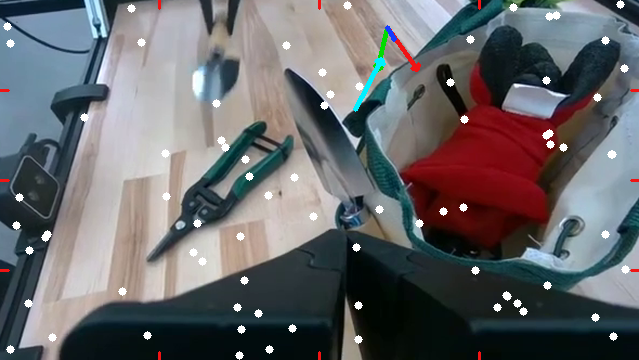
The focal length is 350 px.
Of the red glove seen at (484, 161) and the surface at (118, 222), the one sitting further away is the surface at (118, 222).
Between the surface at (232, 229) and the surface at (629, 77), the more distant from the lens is the surface at (232, 229).
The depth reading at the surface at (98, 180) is 0.330 m.
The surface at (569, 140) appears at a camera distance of 0.222 m.
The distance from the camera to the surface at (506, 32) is 0.213 m.
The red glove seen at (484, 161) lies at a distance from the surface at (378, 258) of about 0.171 m.
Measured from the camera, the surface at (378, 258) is 0.071 m away.
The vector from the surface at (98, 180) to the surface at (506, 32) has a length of 0.355 m.
